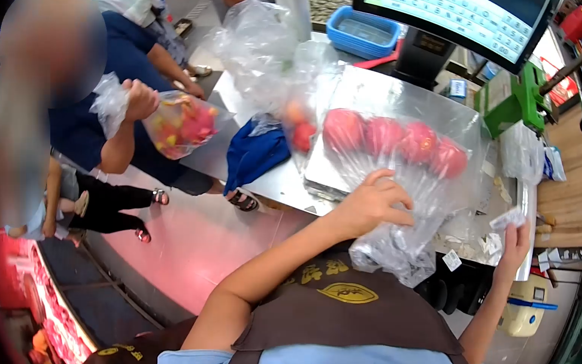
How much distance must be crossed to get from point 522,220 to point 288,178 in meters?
0.526

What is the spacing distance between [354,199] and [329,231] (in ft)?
0.201

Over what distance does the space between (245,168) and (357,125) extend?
0.322 m

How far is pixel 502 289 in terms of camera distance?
0.213 m

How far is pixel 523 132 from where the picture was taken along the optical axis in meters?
0.443

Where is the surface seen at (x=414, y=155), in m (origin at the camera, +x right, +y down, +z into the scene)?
(0.202, -0.043, 0.344)

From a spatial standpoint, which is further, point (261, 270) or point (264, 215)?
point (264, 215)

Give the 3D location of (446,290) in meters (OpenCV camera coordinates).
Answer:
(0.701, 0.518, 0.813)

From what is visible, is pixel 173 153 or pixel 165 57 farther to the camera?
pixel 165 57

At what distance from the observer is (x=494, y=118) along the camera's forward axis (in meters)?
0.421

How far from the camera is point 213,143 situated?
0.695 m

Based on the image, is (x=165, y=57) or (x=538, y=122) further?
(x=165, y=57)

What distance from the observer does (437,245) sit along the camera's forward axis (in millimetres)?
500

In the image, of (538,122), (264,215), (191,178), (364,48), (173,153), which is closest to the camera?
(538,122)

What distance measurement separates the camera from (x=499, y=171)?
495mm

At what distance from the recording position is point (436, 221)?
31.1 centimetres

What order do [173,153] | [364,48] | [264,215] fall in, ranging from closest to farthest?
[173,153] < [364,48] < [264,215]

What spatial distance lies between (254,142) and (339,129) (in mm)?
302

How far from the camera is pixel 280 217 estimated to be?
1.400 metres

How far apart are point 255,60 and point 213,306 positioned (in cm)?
45.3

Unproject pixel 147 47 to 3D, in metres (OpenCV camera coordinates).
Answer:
(-0.474, -0.411, 0.542)

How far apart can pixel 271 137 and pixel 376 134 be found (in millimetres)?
309

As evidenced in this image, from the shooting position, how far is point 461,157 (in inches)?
13.22
